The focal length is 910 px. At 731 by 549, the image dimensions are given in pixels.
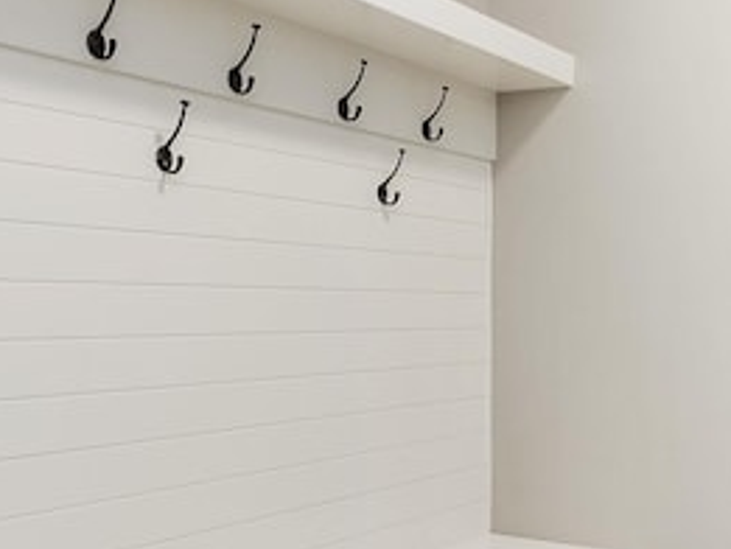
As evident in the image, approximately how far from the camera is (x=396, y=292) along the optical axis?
7.82 ft

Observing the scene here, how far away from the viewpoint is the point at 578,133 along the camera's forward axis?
2486 millimetres

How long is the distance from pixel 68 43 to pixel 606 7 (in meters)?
1.37

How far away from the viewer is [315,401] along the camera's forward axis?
7.09 ft

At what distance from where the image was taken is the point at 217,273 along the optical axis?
199 cm

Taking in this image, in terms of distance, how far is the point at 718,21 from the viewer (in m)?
2.22

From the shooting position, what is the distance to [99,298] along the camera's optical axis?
181 cm

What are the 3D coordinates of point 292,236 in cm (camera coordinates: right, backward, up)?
(-15, -213, 8)

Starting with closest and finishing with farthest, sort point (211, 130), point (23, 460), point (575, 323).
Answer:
point (23, 460) → point (211, 130) → point (575, 323)

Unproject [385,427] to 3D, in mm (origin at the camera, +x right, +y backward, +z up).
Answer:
(59, -2331, -386)

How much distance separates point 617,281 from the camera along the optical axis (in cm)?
239

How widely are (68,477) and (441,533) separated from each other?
1075 millimetres

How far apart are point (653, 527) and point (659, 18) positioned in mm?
1348

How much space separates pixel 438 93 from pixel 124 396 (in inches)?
45.3

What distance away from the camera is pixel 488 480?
2635 mm

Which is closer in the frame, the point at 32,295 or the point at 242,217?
the point at 32,295

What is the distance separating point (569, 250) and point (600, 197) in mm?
173

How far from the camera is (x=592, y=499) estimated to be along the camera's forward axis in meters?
2.41

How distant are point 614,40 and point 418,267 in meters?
0.81

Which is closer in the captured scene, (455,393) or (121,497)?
(121,497)

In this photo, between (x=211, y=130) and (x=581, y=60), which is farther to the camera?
(x=581, y=60)

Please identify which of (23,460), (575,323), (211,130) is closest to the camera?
(23,460)

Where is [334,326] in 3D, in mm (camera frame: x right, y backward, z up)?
(-60, -2217, -124)
